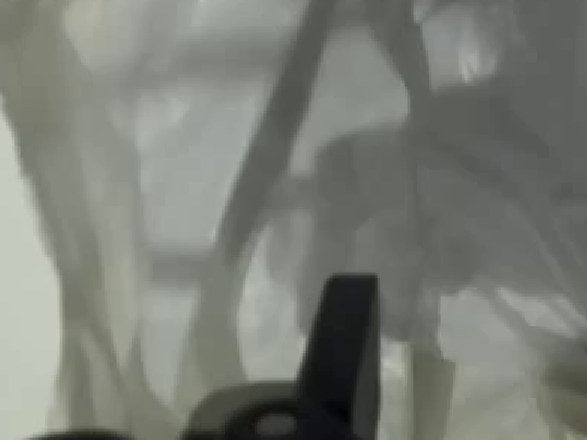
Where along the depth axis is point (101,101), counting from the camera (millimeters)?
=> 162
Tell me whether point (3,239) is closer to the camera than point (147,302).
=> nope
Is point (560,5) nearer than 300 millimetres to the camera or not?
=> yep
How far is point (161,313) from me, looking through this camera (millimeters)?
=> 166
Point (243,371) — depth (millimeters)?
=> 182
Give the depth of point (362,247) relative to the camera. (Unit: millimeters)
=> 181
